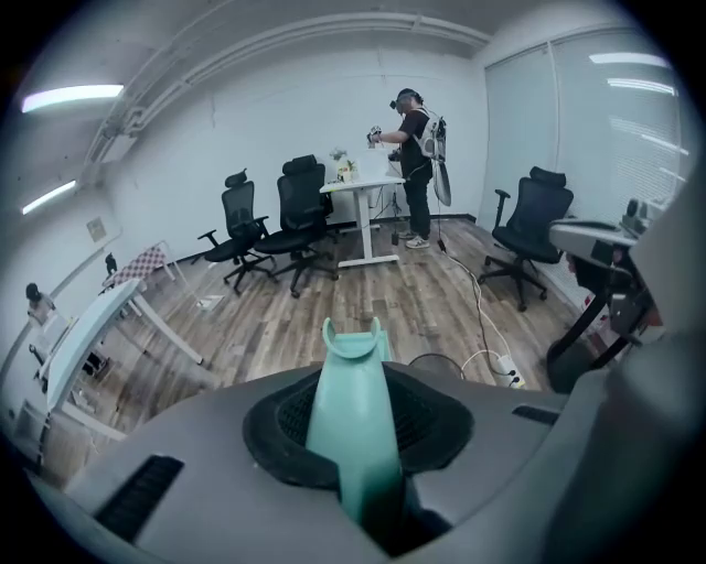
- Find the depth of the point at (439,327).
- 38.6 inches
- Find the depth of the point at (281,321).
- 46.9 inches
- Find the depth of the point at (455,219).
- 96.6 inches
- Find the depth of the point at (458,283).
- 50.1 inches
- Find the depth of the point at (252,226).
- 54.0 inches
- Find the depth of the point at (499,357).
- 28.7 inches
